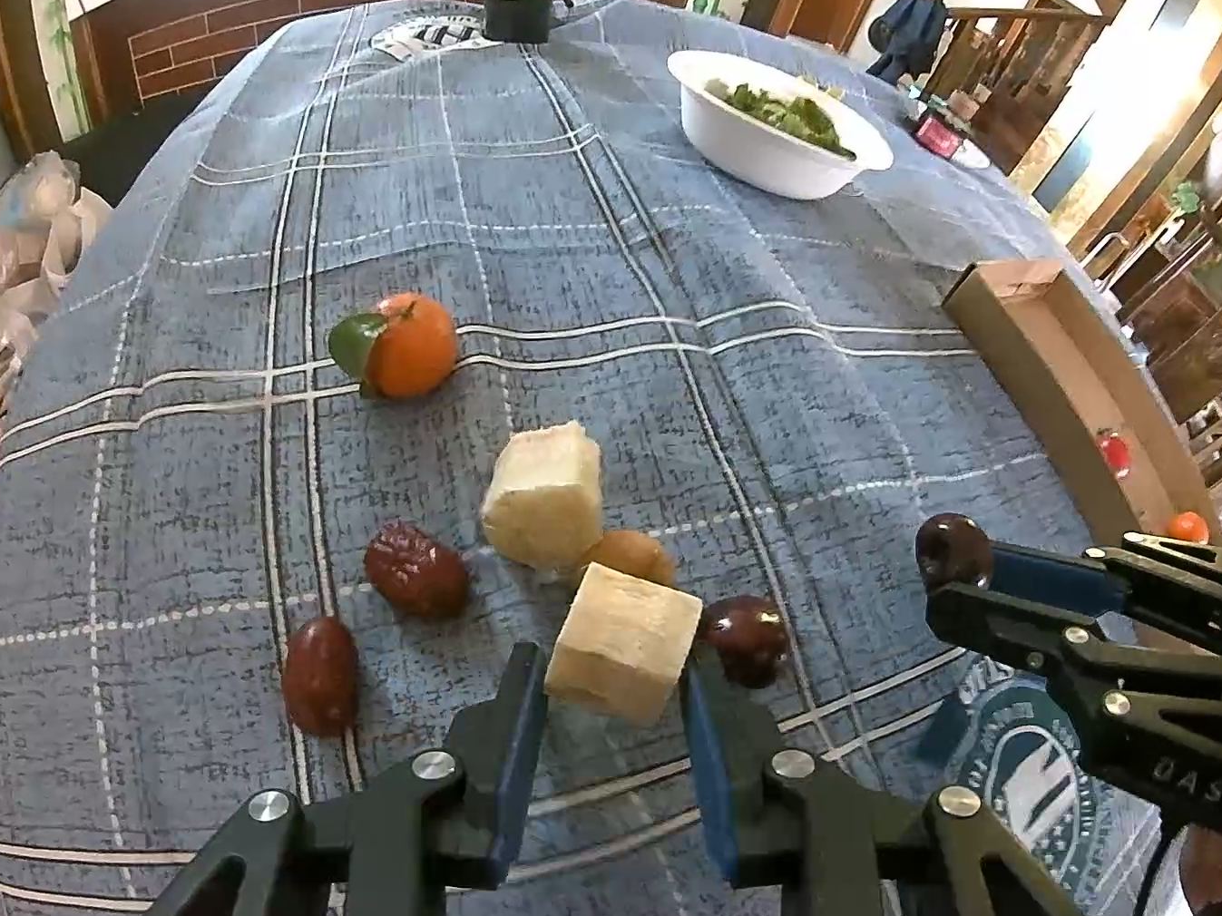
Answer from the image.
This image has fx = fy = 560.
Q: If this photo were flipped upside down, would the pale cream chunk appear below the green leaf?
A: no
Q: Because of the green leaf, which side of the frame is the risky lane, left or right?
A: left
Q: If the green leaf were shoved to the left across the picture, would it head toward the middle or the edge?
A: the edge
